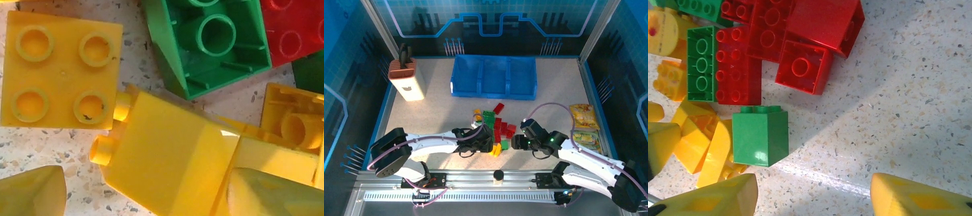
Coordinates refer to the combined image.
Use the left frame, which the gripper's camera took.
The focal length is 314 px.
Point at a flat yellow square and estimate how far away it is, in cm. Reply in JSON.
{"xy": [60, 77], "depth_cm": 8.6}
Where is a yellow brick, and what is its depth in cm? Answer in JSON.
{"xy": [166, 158], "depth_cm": 9.2}
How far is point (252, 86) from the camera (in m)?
0.127
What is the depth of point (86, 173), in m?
0.113
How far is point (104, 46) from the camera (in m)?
0.089
